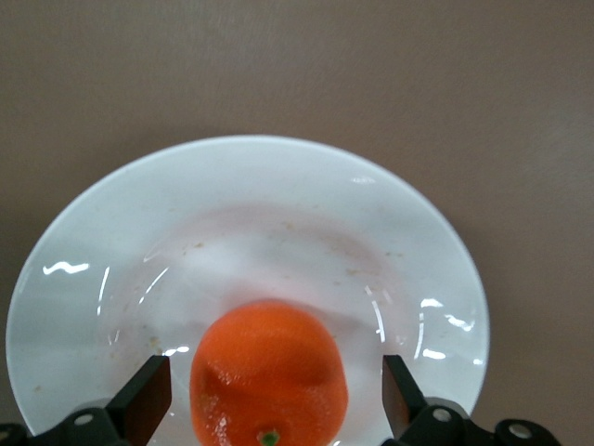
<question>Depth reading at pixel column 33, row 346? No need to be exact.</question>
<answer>17 cm.</answer>
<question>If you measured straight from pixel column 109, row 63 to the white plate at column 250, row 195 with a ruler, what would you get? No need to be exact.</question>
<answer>8 cm.</answer>
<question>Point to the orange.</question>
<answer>column 270, row 371</answer>
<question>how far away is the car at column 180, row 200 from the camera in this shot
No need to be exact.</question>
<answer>No car in view.</answer>
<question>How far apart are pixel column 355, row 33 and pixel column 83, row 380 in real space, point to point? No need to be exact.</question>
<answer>22 cm.</answer>
